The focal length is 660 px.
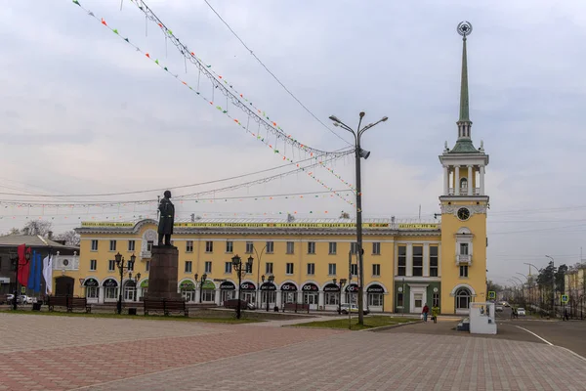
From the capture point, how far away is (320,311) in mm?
69188

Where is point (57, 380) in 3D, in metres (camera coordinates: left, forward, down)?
(3.57, 10.04, 2.80)

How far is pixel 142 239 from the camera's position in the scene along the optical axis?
78500 millimetres

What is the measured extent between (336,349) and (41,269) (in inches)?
2585

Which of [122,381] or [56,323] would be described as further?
[56,323]

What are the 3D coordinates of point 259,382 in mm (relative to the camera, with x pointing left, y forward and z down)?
(561, 11031, 3114)

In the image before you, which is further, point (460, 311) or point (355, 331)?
point (460, 311)

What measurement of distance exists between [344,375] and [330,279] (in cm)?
6147

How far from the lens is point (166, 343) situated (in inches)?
694

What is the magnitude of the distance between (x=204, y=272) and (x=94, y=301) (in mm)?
13756

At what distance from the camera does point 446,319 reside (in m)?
57.1

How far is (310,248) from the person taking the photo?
74875mm

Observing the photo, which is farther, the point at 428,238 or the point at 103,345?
the point at 428,238

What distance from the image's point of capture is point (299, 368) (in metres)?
13.4

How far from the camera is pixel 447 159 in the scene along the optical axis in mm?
71500

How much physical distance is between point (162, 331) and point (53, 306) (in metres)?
17.7

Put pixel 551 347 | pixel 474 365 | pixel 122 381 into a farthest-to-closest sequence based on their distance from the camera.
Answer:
pixel 551 347 → pixel 474 365 → pixel 122 381

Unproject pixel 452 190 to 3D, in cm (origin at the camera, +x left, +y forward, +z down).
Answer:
(-1740, 7219, -59)

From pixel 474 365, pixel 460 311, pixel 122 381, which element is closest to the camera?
pixel 122 381

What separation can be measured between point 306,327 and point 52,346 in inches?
595

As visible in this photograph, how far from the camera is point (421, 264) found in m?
72.9

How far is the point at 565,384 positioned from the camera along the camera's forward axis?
12.1 m

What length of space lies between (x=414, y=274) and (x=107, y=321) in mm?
50226
